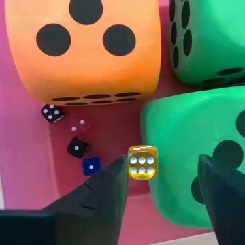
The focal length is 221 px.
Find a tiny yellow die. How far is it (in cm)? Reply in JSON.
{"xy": [142, 163], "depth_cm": 11.2}
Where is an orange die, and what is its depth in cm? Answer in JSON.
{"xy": [85, 47], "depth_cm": 11.0}
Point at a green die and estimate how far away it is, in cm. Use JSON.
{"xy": [218, 147], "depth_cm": 11.9}
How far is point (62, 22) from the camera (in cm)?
10.9
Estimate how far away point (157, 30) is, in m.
0.115
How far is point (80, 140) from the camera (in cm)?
18.2
